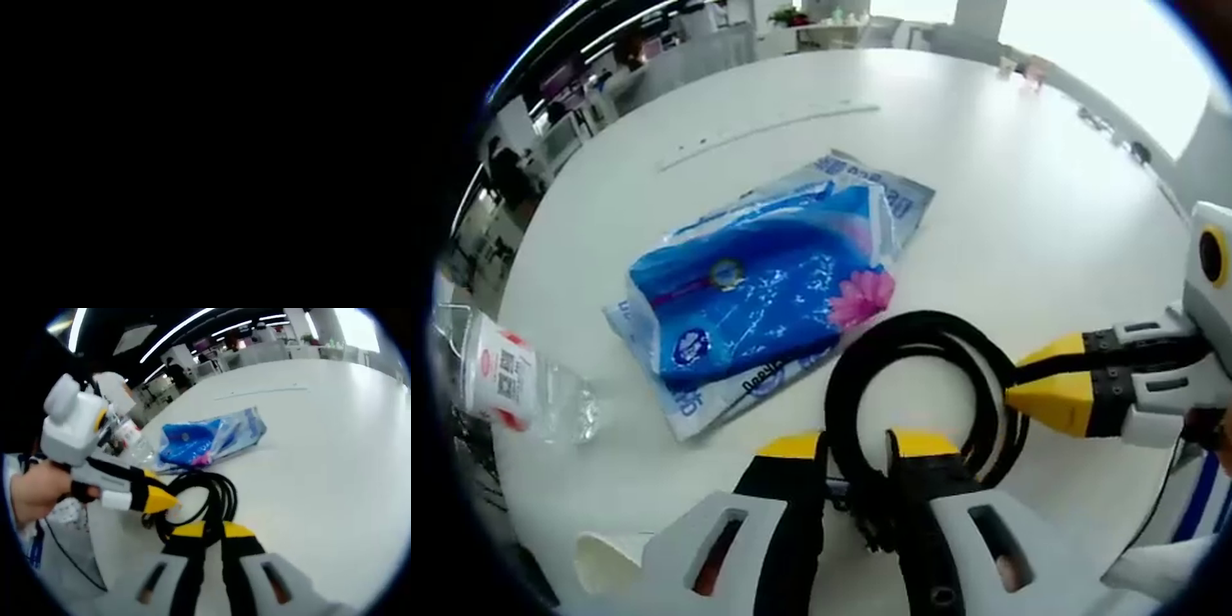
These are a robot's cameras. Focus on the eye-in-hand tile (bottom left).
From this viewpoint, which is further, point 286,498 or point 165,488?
point 165,488

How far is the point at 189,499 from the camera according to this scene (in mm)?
171

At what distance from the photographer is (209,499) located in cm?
15.0

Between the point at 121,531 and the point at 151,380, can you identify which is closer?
the point at 121,531

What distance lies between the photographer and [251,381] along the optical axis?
42.1 centimetres

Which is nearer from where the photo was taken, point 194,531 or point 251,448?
point 194,531

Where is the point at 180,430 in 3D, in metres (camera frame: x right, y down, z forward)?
(-0.056, -0.058, 0.230)

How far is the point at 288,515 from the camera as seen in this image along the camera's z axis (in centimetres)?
10.3

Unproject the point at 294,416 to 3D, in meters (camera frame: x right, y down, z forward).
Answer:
(0.143, -0.082, 0.189)

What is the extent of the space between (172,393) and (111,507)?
454.0cm

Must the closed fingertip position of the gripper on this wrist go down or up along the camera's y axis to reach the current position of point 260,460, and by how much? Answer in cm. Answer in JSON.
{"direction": "up", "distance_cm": 5.9}

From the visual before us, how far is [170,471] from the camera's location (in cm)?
22.5

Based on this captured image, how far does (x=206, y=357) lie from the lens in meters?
2.222

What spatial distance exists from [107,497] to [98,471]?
3.2 cm

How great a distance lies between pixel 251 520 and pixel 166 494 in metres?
0.098

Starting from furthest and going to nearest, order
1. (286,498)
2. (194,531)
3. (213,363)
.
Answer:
(213,363)
(286,498)
(194,531)

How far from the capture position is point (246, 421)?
0.208 metres

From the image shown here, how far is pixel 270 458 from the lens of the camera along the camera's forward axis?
0.158 meters

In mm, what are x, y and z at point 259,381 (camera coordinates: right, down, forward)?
(166, -287, 385)

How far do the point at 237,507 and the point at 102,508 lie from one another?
393mm

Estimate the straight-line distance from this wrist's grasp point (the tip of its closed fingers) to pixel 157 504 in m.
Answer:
0.073

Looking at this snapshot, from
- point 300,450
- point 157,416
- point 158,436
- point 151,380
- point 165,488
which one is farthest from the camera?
point 151,380

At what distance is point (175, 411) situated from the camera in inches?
22.15

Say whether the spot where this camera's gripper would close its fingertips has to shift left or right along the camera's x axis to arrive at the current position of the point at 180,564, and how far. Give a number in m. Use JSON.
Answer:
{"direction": "left", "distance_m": 0.029}

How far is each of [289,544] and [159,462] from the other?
0.246 m

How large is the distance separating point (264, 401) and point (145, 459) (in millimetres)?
328

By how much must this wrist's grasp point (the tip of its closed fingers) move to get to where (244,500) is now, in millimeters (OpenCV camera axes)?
(24, -16, 9)
